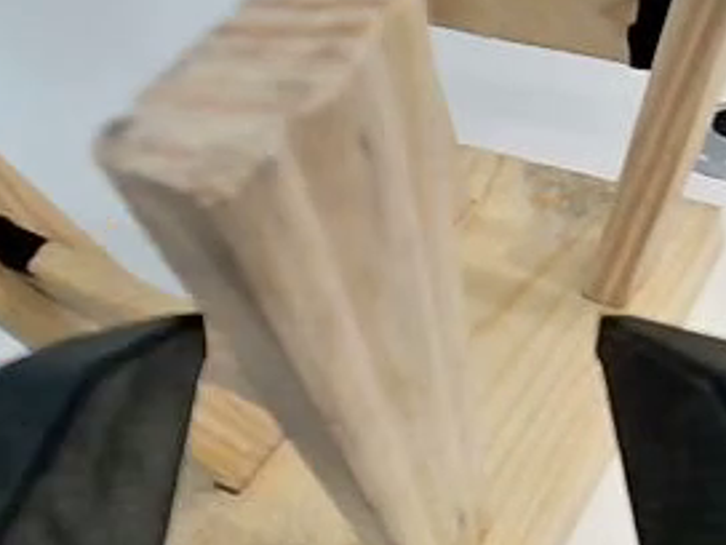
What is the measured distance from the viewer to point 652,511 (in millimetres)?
85

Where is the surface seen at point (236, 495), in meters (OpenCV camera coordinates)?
(-0.044, 0.078, 0.281)

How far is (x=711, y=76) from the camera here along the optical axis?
0.23 m

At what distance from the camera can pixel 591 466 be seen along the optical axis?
255mm

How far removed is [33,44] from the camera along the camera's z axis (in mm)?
626

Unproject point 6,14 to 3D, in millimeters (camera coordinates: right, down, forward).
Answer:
(-288, -208, 673)

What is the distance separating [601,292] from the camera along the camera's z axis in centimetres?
29.7

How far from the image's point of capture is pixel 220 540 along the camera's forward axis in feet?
0.89

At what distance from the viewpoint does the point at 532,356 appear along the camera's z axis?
0.29 meters

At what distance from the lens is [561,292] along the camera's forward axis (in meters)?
0.31

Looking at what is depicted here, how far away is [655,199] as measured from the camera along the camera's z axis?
262 mm

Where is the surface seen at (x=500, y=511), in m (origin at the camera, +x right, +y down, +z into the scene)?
(0.043, 0.075, 0.251)
